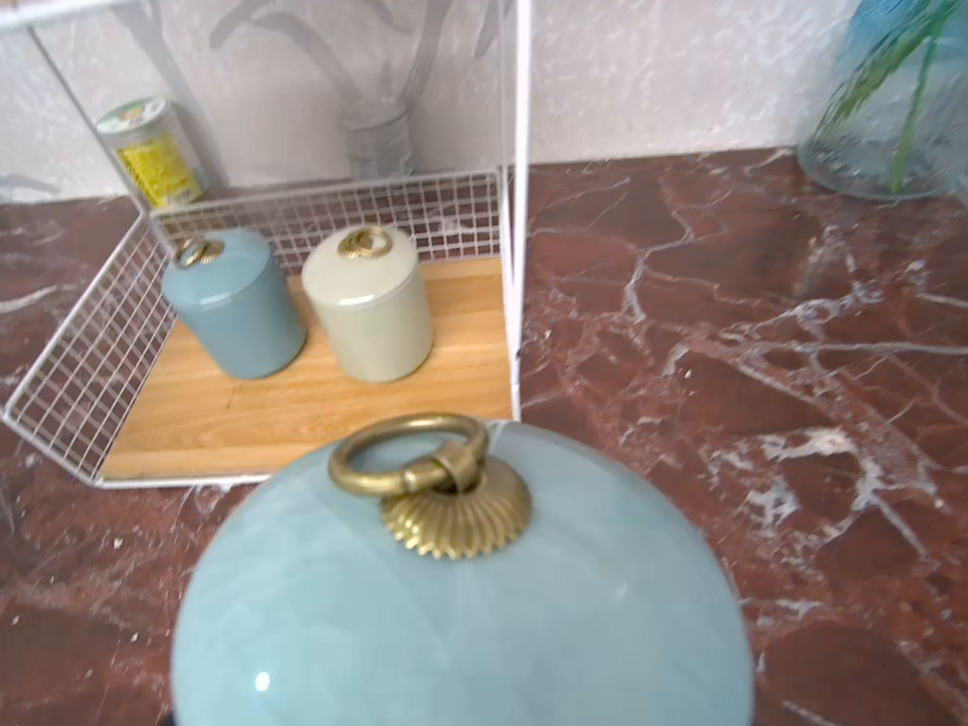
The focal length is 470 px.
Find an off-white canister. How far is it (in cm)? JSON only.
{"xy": [365, 289], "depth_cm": 27.9}
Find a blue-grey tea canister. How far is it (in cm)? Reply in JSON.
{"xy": [226, 292], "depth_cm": 30.1}
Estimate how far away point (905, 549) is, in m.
0.25
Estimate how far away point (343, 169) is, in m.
0.57
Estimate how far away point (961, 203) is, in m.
0.39
